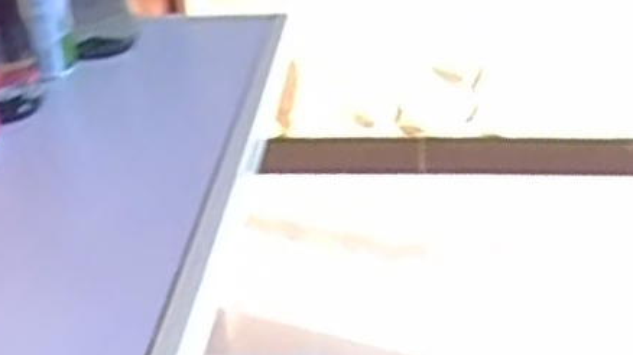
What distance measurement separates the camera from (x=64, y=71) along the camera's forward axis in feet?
2.626

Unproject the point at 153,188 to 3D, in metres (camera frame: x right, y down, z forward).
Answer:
(-0.148, 0.010, 0.936)

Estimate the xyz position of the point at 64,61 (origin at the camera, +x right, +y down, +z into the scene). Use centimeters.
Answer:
(-19.6, -9.0, 79.6)

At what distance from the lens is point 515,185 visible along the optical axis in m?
2.825

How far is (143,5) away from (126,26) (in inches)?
78.82

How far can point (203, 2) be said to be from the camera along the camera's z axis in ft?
9.591

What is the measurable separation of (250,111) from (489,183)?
2225 millimetres

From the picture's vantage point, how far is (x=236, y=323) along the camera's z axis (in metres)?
2.730

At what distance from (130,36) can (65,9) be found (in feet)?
0.213

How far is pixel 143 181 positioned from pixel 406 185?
6.575 feet

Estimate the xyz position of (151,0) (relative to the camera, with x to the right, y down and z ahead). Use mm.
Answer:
(-446, -477, 2766)

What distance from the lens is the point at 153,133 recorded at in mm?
949

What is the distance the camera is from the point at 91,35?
0.839 meters

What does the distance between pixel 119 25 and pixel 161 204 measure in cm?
18.1

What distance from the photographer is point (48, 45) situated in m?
0.784

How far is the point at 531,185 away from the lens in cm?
282.7

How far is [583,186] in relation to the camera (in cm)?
274.7
